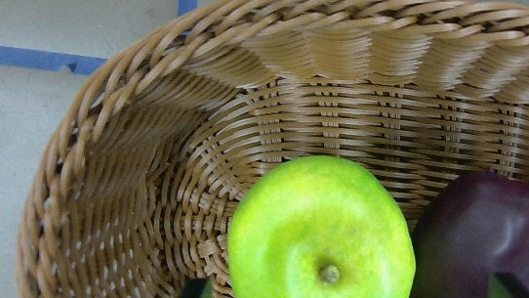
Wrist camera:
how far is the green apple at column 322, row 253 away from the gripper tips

The fingertips are 1.7 centimetres from the green apple at column 322, row 253.

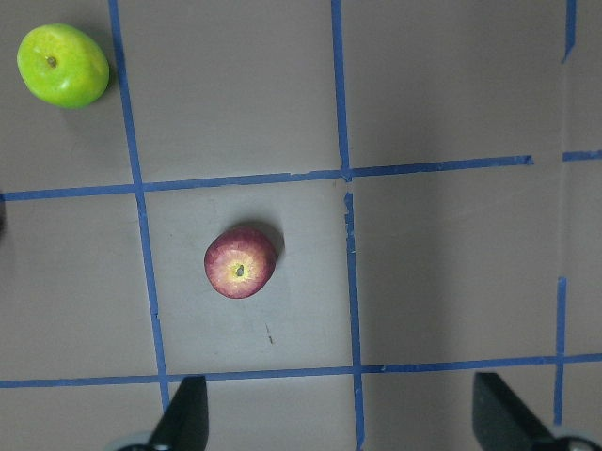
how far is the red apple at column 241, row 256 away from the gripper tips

The fingertips are 30.0 centimetres from the red apple at column 241, row 256.

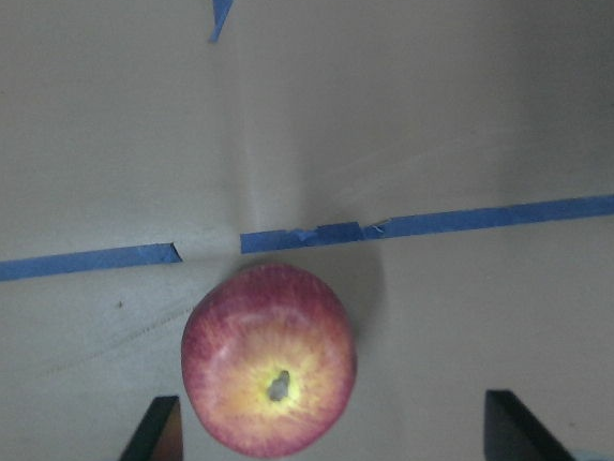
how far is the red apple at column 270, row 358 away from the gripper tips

The fingertips are 3.7 centimetres from the red apple at column 270, row 358.

